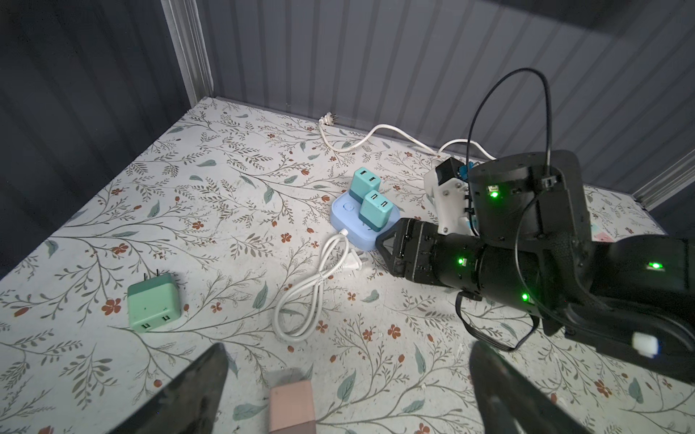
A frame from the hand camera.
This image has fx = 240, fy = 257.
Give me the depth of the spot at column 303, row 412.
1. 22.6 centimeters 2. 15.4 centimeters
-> 1.
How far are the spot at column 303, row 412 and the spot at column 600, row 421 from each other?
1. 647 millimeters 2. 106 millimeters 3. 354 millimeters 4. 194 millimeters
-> 3.
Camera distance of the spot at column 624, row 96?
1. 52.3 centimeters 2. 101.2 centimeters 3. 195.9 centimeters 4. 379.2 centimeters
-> 1.
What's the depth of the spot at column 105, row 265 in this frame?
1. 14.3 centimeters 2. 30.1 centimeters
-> 2.
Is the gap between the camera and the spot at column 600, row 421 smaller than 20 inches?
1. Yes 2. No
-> 1.
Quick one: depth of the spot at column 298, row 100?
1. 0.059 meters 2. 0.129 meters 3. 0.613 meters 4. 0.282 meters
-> 3.
